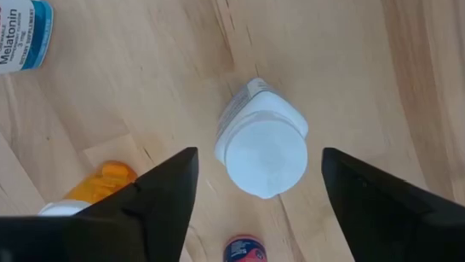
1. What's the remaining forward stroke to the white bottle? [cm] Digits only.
1.6
